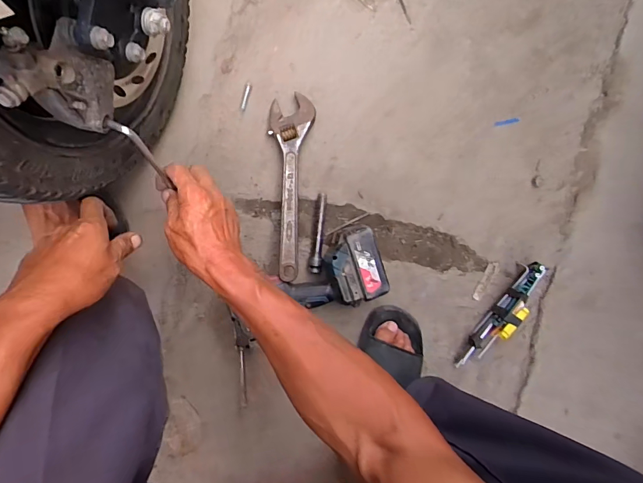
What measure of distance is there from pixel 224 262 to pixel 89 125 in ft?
0.591

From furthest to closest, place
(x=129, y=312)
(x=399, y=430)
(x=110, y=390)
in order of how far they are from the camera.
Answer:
1. (x=129, y=312)
2. (x=110, y=390)
3. (x=399, y=430)

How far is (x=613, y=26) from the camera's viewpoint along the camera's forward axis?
0.663m

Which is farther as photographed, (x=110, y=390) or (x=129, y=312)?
(x=129, y=312)

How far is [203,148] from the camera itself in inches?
24.71

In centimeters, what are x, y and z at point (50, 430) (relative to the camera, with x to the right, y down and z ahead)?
(-21.7, 15.2, 31.9)

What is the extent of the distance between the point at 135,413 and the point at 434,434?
0.918 ft

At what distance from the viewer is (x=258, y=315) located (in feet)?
1.323

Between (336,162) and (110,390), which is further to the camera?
(336,162)

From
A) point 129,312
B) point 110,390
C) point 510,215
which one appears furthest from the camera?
point 510,215

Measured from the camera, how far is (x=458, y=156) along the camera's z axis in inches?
26.55

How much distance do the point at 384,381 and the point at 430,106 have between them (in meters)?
0.477

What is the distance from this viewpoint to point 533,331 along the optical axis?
0.702m

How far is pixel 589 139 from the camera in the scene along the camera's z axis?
0.691 meters

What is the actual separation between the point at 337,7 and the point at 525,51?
319mm

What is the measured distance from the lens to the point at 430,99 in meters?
0.662

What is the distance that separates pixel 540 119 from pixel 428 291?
0.347 meters

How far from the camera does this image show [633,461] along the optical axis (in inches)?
28.29

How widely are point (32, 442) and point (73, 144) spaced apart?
11.17 inches

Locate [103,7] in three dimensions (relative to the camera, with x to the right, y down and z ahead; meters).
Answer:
(-0.192, -0.205, 0.349)

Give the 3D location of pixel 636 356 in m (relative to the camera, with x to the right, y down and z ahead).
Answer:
(0.556, 0.202, 0.701)

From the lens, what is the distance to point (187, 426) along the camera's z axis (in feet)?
2.142
